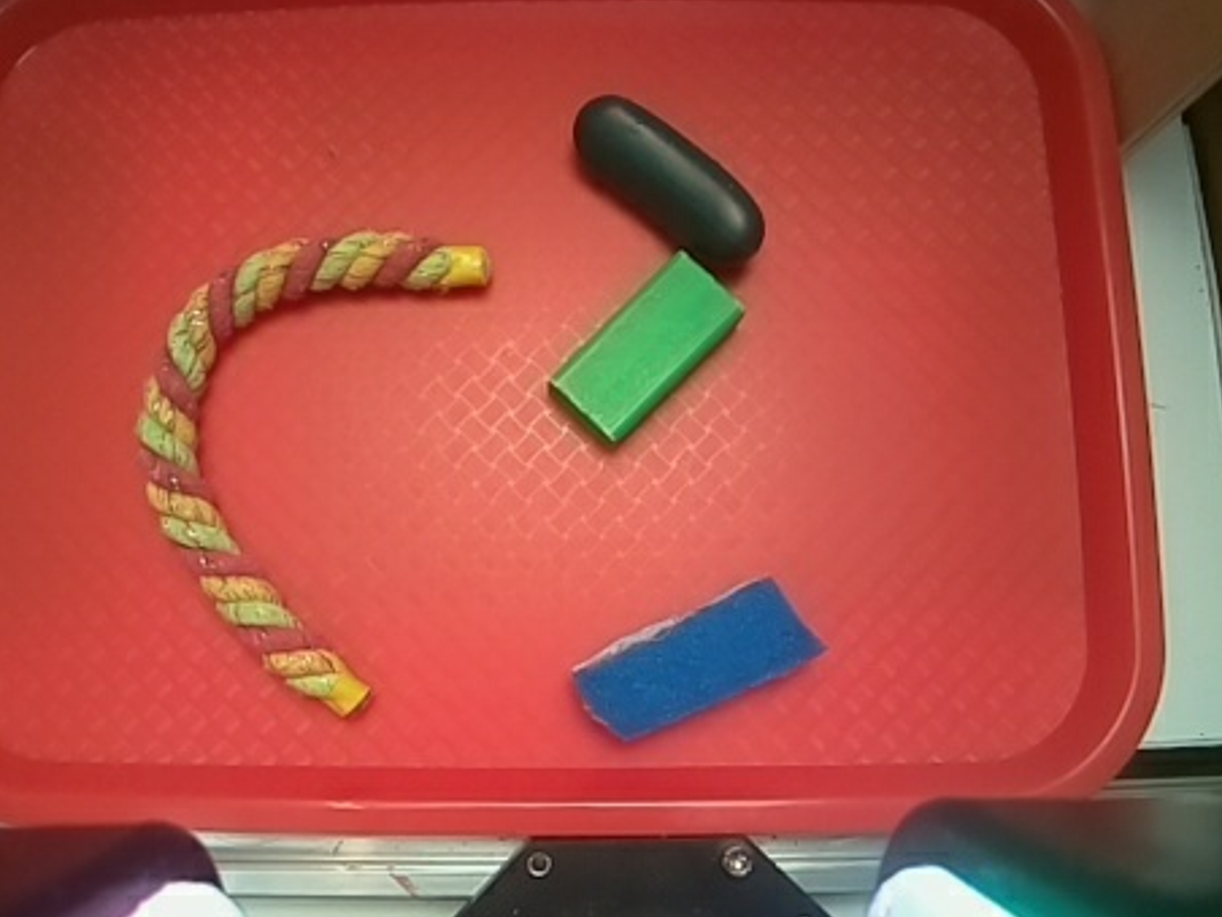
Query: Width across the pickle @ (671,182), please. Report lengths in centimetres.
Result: Roughly 2.8 centimetres
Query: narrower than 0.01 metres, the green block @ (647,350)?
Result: No
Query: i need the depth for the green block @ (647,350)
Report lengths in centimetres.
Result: Roughly 27.8 centimetres
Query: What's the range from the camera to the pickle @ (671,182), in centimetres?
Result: Roughly 27.7 centimetres
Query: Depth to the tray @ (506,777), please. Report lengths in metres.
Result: Roughly 0.275 metres
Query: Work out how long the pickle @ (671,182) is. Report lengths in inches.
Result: Roughly 2.9 inches
